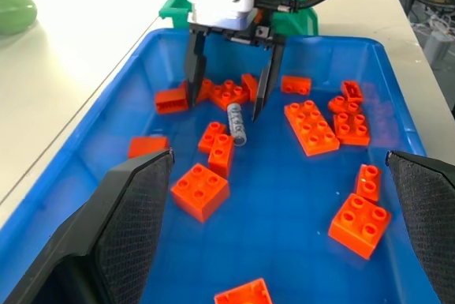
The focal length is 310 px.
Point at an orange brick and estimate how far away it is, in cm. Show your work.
Position in the image: (358, 227)
Edges: (346, 246), (372, 203)
Size in pixels = √((372 − 346)² + (246 − 203)²) = 50 px
Physical size ≈ 3.4 cm
Distance = focal length × physical size ÷ size in pixels = 310 × 3.4 ÷ 50 = 21.1 cm
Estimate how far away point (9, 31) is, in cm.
44.6
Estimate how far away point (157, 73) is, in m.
0.308
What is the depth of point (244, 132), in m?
0.268
